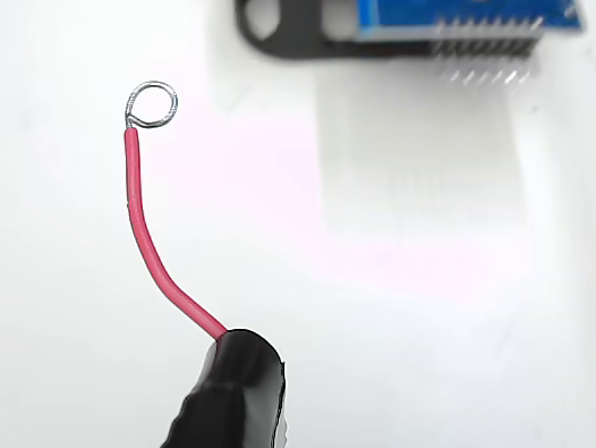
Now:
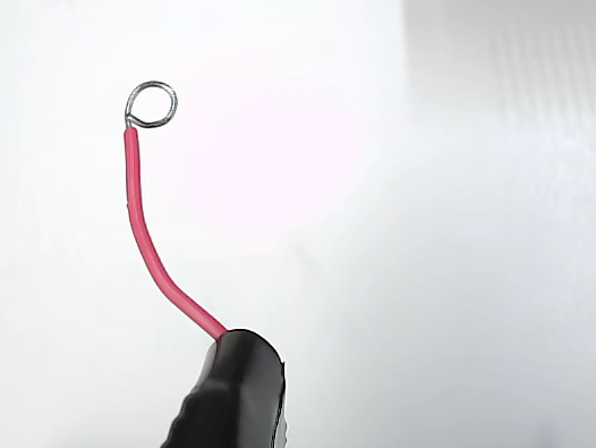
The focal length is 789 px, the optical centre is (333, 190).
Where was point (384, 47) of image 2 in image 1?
[305, 173]
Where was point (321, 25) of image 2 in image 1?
[252, 155]
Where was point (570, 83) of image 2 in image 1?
[459, 201]
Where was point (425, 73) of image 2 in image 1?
[339, 194]
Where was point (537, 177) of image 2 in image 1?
[433, 275]
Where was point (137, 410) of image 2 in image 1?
out of view
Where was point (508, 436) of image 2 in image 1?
out of view
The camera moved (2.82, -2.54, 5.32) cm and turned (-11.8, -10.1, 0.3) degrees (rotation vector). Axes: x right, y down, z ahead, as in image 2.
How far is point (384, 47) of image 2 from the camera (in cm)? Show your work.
Match in image 1: (305, 173)
Lens distortion: small
Corrected for the turn = (305, 173) rotated by (11.8, 10.1, -0.3) degrees = (446, 6)
Shift in x = 446 - 384 = 62 px
Pixels from centre = 446 - 333 = 113 px
Depth = (focal length · move right - pixels from centre · move ahead) / shift = (789 · 2.82 - 113 · 5.32) / 62 = (2224.98 - 601.16) / 62 = 1623.82 / 62 = 26.2 cm
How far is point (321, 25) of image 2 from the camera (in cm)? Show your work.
Match in image 1: (252, 155)
Lens distortion: small
Corrected for the turn = (252, 155) rotated by (11.8, 10.1, -0.3) degrees = (391, -12)
Shift in x = 391 - 321 = 70 px
Pixels from centre = 391 - 333 = 58 px
Depth = (focal length · move right - pixels from centre · move ahead) / shift = (789 · 2.82 - 58 · 5.32) / 70 = (2224.98 - 308.56) / 70 = 1916.42 / 70 = 27.4 cm
